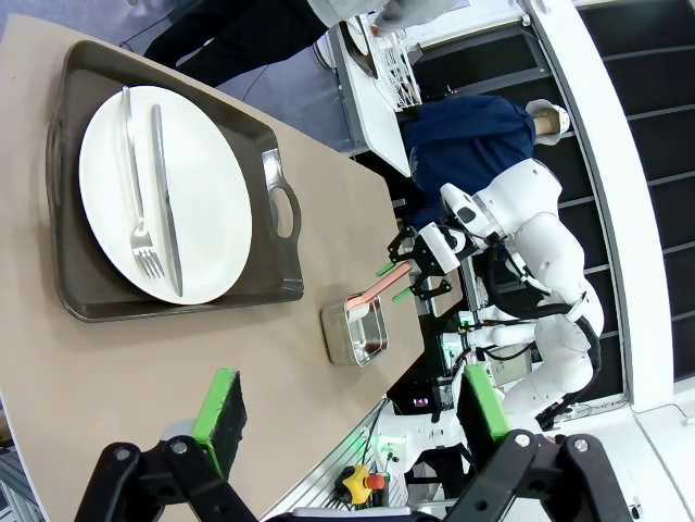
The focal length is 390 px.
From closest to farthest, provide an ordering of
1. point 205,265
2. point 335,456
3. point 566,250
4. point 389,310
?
point 205,265
point 566,250
point 335,456
point 389,310

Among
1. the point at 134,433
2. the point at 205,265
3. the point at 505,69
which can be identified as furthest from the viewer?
the point at 505,69

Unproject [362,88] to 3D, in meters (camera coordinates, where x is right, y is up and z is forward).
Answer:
(0.059, 0.654, 1.351)

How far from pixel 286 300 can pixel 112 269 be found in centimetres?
26.4

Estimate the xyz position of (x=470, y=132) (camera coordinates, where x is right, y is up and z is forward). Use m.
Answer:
(0.624, 0.673, 1.832)

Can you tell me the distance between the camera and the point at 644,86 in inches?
122.58

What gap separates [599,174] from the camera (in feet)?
11.411

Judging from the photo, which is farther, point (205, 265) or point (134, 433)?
point (205, 265)

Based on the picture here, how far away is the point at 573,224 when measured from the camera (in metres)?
3.875

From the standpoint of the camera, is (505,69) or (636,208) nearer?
(636,208)

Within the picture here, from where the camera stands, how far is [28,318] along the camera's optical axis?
24.3 cm

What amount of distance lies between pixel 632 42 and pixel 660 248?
92.05 inches

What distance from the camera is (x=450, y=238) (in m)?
0.588

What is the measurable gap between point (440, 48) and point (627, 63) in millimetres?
2236

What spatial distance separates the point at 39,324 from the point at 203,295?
0.187 meters

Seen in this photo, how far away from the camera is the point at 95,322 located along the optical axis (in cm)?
28.2

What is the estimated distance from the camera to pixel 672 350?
3.276 m

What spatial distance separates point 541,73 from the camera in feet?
12.132

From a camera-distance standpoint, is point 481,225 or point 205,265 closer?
point 205,265

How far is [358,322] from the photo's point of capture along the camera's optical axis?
31.99 inches

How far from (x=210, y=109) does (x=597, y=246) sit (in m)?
4.445

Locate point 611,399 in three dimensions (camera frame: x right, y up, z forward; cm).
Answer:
(315.5, -157.3, 375.5)

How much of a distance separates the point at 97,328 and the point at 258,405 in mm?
246
